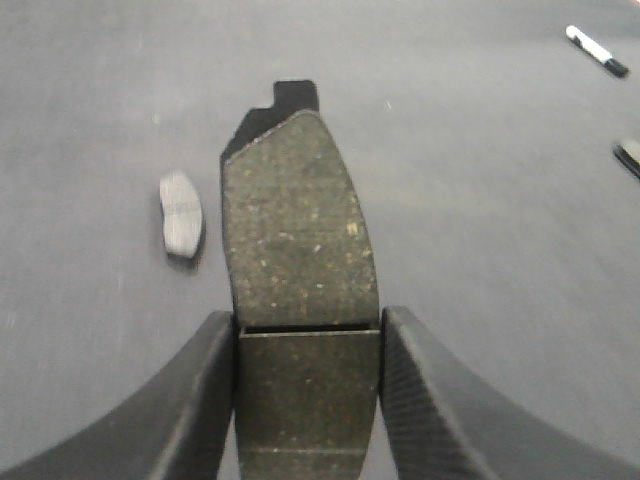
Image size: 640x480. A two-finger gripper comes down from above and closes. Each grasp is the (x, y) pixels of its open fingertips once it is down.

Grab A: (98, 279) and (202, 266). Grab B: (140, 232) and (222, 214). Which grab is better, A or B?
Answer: B

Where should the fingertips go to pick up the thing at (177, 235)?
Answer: [[151, 222], [214, 215]]

